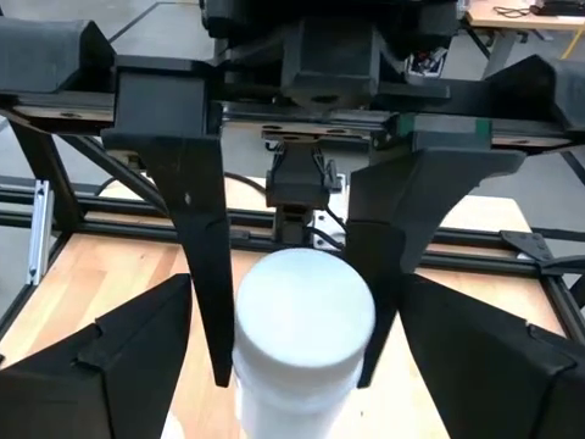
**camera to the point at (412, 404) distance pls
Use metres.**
About 0.463 metres.

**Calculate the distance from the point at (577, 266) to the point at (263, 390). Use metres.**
0.644 metres

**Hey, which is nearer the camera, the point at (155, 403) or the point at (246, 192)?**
The nearer one is the point at (155, 403).

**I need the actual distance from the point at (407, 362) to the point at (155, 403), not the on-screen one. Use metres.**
That's roughly 0.478 metres.

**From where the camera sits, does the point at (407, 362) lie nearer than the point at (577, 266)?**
Yes

